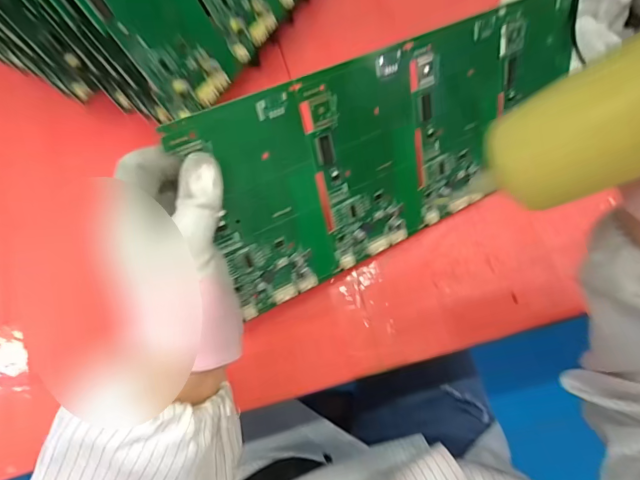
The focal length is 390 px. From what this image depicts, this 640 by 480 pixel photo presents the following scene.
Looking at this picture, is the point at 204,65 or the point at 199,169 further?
the point at 204,65

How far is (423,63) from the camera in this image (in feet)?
0.872

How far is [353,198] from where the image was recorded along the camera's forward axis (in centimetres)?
28.0

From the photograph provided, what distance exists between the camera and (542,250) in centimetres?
34.1

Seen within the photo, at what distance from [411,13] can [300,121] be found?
0.274m

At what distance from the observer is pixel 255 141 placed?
22.9 cm

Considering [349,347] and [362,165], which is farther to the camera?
[349,347]

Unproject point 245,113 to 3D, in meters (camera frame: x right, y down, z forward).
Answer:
(-0.043, -0.071, 0.220)

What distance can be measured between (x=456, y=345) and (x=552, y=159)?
0.629ft

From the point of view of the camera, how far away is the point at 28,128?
35.6 cm

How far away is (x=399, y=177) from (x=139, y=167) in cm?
17.9

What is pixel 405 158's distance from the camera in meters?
0.291

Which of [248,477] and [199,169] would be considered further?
[248,477]

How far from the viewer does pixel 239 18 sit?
330mm

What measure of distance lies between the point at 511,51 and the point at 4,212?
426 mm

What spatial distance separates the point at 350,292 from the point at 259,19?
251mm

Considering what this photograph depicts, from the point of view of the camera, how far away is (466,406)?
48.0cm

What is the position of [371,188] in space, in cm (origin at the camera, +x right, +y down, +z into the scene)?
(3.6, -3.7, 28.5)

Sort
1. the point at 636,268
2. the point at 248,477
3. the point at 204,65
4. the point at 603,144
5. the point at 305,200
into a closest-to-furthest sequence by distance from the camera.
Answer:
1. the point at 603,144
2. the point at 636,268
3. the point at 305,200
4. the point at 204,65
5. the point at 248,477

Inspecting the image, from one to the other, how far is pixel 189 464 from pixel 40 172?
0.985ft

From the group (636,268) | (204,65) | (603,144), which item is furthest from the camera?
(204,65)

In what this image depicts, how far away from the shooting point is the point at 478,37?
0.281m

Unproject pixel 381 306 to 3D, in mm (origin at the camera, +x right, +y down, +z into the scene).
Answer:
(49, 54, 316)
